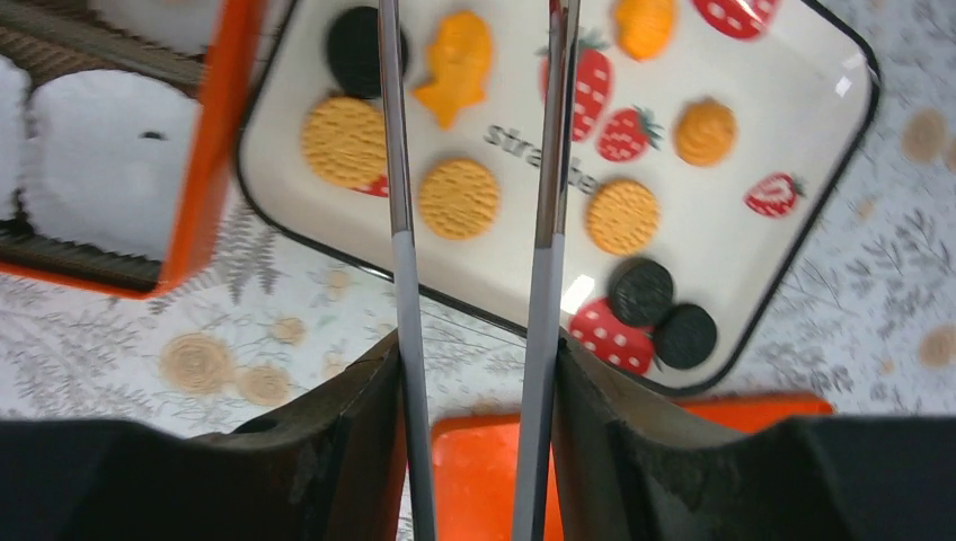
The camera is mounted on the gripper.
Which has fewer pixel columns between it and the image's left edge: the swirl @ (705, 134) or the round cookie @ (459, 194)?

the round cookie

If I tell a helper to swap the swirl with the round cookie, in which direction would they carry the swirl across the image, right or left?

left

